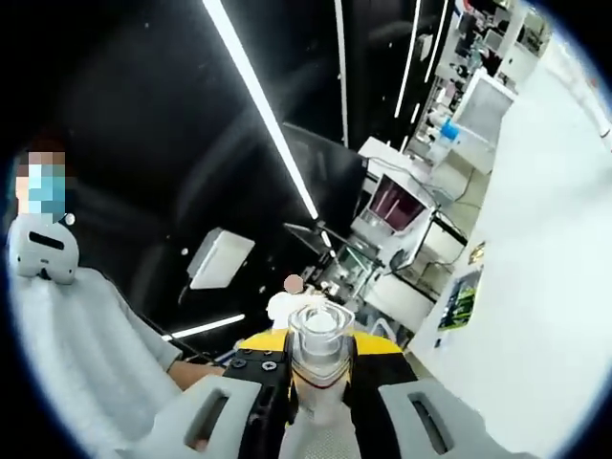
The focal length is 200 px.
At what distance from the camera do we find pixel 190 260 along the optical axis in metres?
2.59

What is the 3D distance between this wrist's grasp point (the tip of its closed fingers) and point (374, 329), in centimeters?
154.5

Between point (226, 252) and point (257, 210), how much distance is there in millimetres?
898

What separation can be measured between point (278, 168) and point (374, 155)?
271.1cm

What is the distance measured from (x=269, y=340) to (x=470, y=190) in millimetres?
3747

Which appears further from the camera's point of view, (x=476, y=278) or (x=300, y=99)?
(x=300, y=99)

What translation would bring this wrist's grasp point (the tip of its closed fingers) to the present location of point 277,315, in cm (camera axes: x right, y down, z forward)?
(-6.0, 3.4, 9.9)

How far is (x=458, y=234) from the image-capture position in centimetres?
79.4

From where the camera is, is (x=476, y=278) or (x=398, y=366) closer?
(x=398, y=366)

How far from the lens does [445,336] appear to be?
0.34m

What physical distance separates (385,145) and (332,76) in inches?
101.90

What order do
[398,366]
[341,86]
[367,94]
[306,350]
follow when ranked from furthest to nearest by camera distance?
[367,94] → [341,86] → [306,350] → [398,366]

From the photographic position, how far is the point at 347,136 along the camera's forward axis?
398.2 cm

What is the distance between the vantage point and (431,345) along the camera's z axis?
1.184ft

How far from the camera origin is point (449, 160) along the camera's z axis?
2959 millimetres

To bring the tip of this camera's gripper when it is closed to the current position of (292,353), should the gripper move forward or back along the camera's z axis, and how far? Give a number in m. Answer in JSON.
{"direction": "back", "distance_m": 0.038}

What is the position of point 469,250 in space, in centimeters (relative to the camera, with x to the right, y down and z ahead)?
(43.4, 2.8, 47.0)

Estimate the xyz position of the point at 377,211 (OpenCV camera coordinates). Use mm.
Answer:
(297, -145, 1000)

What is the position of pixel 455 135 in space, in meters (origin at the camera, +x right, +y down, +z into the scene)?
(1.958, -1.507, 2.125)

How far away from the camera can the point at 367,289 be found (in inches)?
70.64

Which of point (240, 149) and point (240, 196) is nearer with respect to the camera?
point (240, 149)

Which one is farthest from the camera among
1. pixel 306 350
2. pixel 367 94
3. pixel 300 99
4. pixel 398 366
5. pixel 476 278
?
pixel 367 94

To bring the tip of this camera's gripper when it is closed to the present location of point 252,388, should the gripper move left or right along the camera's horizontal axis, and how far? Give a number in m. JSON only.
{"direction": "left", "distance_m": 0.034}

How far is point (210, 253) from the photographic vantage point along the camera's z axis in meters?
2.46

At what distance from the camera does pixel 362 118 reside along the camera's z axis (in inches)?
153.29

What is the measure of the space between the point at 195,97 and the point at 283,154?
142.0 cm

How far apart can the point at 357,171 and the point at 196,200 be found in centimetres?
219.4
